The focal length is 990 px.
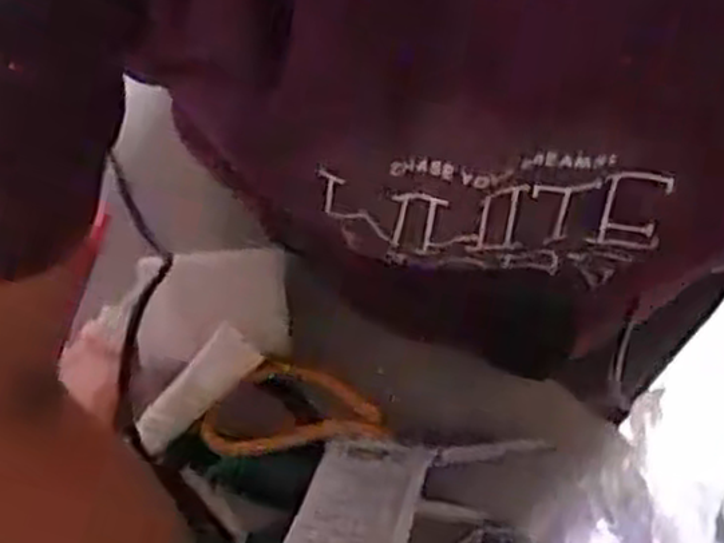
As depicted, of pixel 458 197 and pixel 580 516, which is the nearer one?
pixel 458 197

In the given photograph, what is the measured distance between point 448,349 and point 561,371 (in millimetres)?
63

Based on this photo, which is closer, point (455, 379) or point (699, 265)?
point (699, 265)

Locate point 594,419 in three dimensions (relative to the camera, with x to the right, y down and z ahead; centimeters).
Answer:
(12.6, 8.0, 53.4)

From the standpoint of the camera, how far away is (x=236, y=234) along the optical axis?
69.7 cm

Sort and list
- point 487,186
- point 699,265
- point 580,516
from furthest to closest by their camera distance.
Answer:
point 580,516 > point 699,265 > point 487,186

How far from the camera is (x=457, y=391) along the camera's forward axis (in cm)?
55.4

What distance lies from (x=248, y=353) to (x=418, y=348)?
3.75 inches

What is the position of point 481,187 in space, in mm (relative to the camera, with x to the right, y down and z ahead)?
(36, -25, 299)

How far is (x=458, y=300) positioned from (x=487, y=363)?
0.128 feet

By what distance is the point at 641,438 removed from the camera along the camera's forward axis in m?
0.496

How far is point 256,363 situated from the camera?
21.19 inches

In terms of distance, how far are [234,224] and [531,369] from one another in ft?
0.826

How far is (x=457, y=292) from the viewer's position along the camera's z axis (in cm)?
56.1

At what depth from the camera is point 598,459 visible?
0.525 m

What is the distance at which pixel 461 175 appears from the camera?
0.976ft

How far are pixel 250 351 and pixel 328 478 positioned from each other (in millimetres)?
80

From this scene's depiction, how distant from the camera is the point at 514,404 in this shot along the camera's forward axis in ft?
1.794

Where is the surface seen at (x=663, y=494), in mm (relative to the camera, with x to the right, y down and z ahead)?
(144, 107, 473)

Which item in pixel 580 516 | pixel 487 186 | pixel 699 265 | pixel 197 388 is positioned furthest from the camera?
pixel 197 388

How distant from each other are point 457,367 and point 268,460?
4.56 inches

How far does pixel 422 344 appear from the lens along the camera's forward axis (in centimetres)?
55.8

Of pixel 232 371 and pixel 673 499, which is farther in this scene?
pixel 232 371
